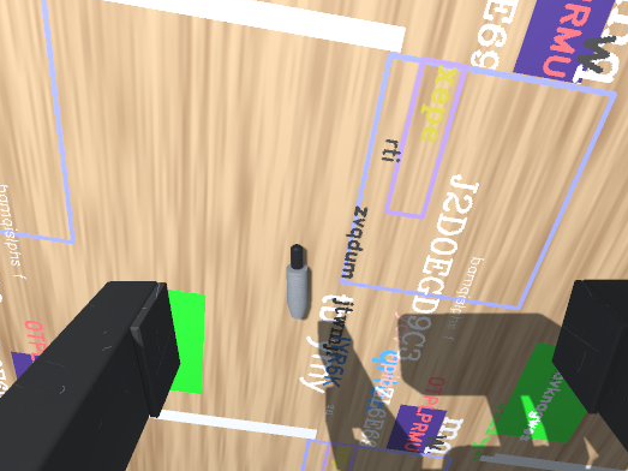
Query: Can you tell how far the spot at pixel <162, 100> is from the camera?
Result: Approx. 6.9 inches
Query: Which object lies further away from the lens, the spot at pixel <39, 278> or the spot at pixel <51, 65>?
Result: The spot at pixel <39, 278>
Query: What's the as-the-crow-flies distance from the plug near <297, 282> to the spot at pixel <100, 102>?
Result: Approx. 4.2 inches
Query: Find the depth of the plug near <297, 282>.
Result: Approx. 7.8 inches
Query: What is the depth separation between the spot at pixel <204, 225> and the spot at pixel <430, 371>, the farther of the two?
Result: Approx. 1.3 inches
